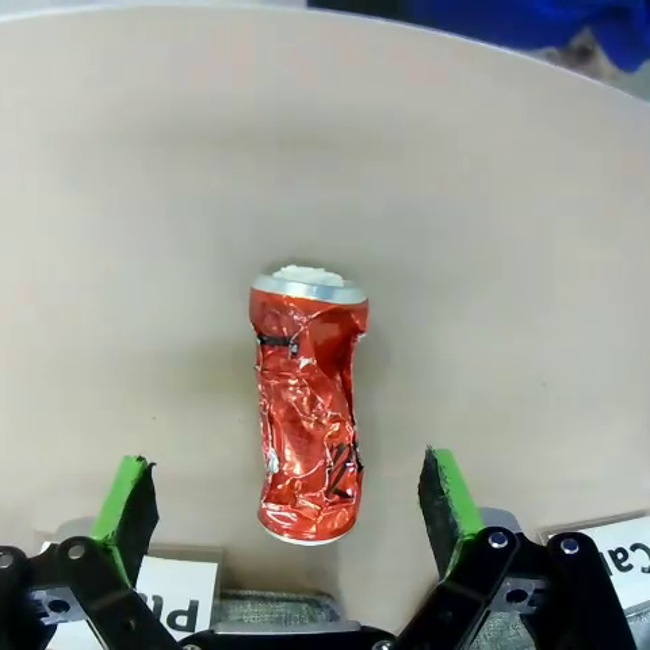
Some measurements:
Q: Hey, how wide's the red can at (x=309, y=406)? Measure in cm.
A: 4.3
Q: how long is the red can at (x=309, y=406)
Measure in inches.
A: 5.1
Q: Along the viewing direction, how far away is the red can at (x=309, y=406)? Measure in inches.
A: 8.4
